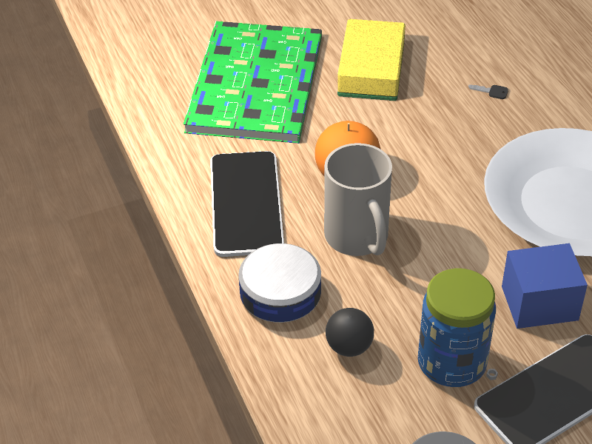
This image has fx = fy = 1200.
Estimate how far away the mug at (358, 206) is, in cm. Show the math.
True size ≈ 12.0 cm
Edge pixels: (358, 143), (358, 255)
Size in pixels = 255 - 143 = 112 px
Distance from the camera = focal length · true size / size in pixels = 1200 · 12.0 / 112 = 128.6 cm
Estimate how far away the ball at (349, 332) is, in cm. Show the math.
True size ≈ 4.7 cm
Edge pixels: (325, 332), (374, 332)
Size in pixels = 374 - 325 = 49 px
Distance from the camera = focal length · true size / size in pixels = 1200 · 4.7 / 49 = 115.1 cm
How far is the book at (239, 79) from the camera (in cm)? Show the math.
True size ≈ 14.0 cm
Edge pixels: (198, 76), (311, 86)
Size in pixels = √((311 - 198)² + (86 - 76)²) = 113 px
Distance from the camera = focal length · true size / size in pixels = 1200 · 14.0 / 113 = 148.7 cm
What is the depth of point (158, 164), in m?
1.396
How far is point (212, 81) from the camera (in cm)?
147.7
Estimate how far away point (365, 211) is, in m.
1.244
